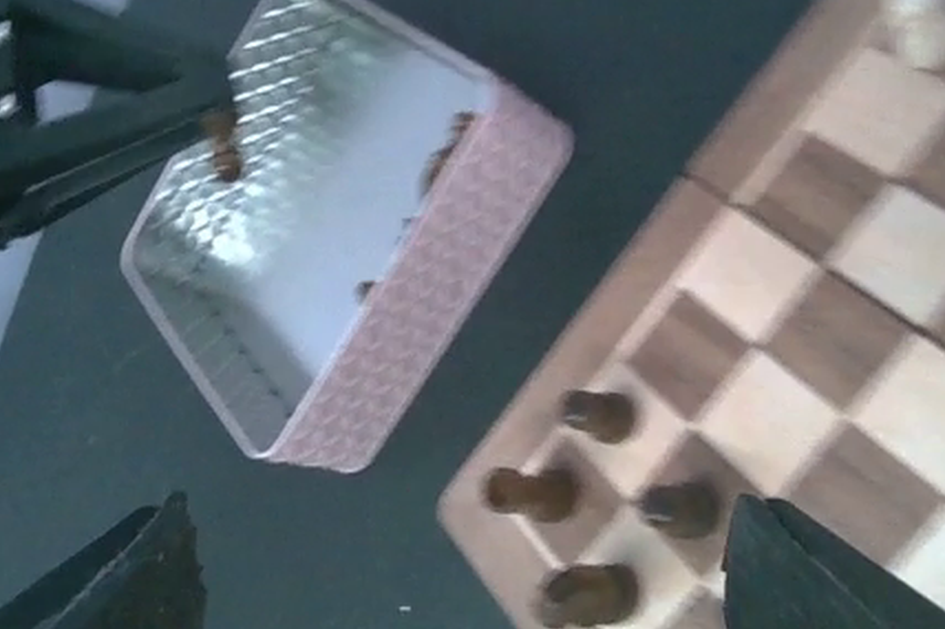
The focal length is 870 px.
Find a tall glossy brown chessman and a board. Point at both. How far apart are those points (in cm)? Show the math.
Tall glossy brown chessman: pixel (586, 596), depth ≈ 22.5 cm
Board: pixel (875, 321), depth ≈ 22.6 cm
Gap across the image ≈ 10.5 cm
Depth gap = 22.6 − 22.5 = 0.1 cm
Total distance = √(gap across the image² + depth gap²) = √(10.5² + 0.1²) = 10.5 cm
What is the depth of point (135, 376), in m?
0.490
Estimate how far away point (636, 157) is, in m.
0.317
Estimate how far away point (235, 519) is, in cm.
40.1
